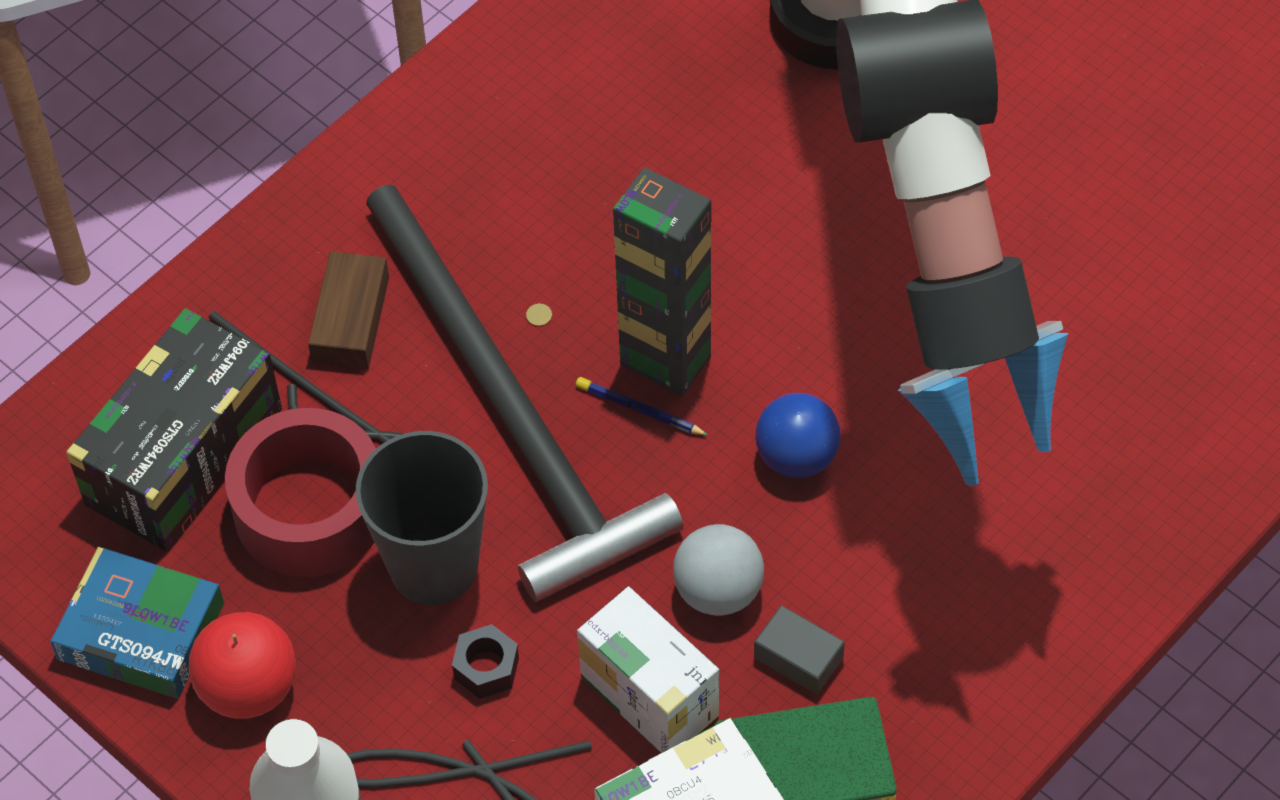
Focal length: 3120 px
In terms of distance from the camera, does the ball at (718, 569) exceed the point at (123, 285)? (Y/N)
N
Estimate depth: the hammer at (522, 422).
2.09 m
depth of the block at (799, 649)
2.00 m
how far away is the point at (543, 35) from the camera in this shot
2.29 m
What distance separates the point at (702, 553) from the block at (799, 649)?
0.09 m
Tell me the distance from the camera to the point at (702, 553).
2.00 m
